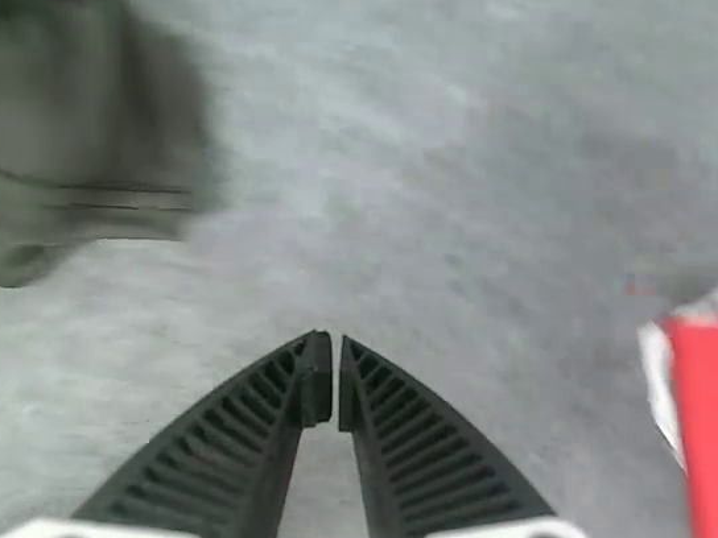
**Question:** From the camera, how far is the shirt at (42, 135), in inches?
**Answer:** Approximately 7.7 in.

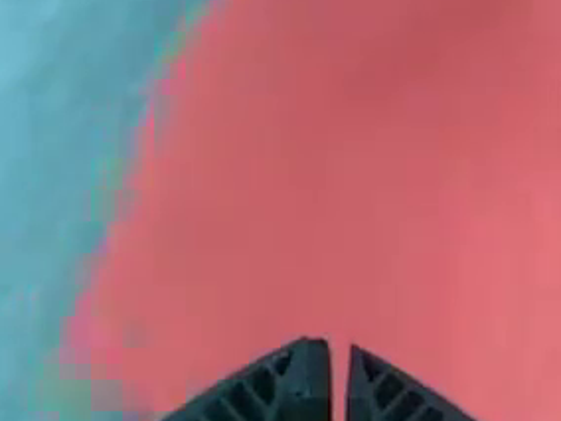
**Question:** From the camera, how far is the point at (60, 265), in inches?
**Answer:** Approximately 9.8 in.

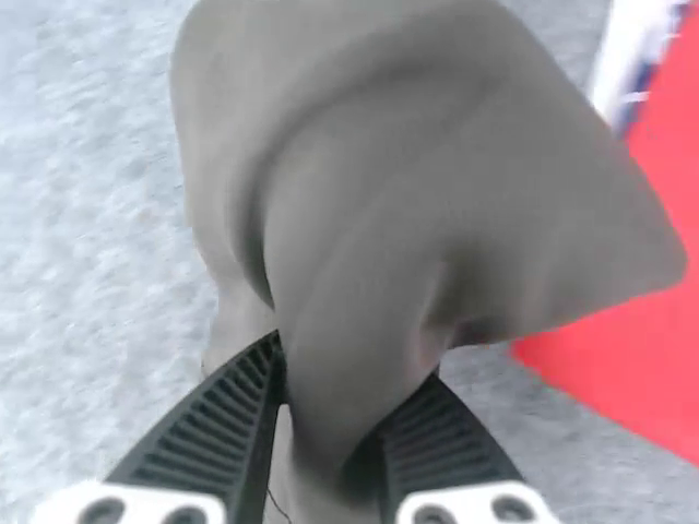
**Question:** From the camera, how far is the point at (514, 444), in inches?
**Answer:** Approximately 9.4 in.

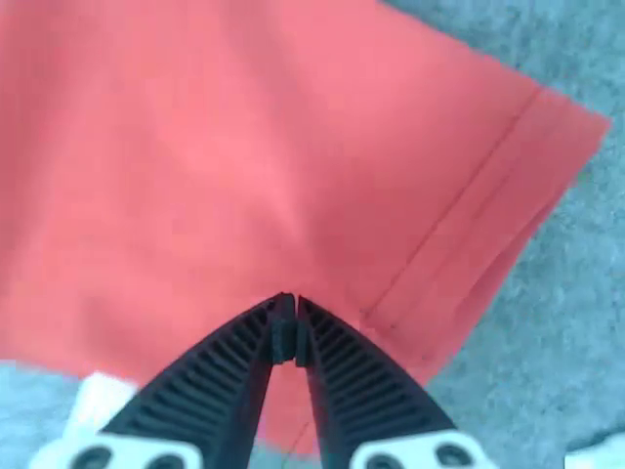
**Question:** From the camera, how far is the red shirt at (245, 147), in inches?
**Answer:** Approximately 5.7 in.

